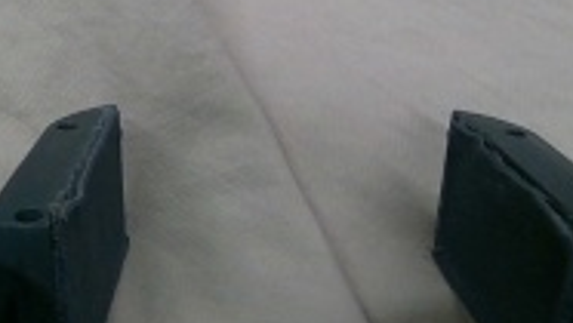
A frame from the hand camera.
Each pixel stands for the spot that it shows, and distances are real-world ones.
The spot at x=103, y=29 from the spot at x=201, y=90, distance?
It comes to 3 cm.
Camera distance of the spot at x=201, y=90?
The camera is 14 cm from the spot at x=201, y=90.
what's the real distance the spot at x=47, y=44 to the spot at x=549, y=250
I'd say 12 cm.
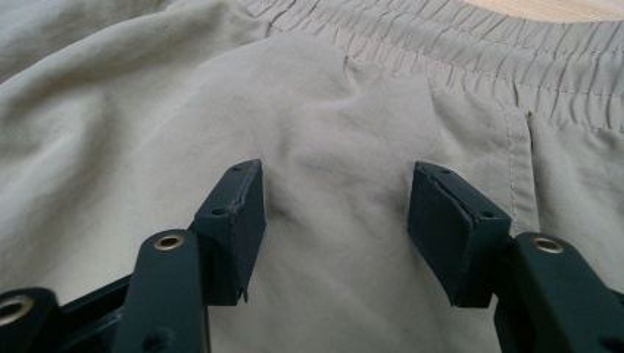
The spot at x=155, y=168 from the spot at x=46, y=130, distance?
It comes to 6 cm.
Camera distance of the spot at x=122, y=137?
The camera is 16 cm from the spot at x=122, y=137.
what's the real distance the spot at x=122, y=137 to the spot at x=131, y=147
I'd say 1 cm.
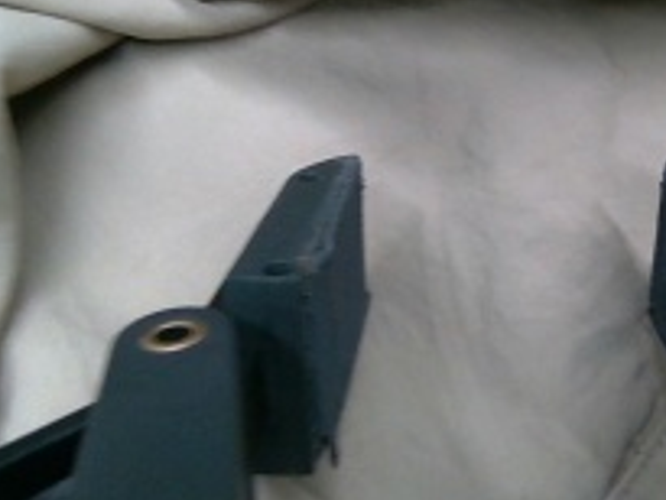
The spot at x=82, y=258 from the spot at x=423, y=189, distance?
It comes to 6 cm.
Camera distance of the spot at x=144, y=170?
The camera is 15 cm from the spot at x=144, y=170.
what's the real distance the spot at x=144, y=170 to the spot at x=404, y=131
I'd say 5 cm.
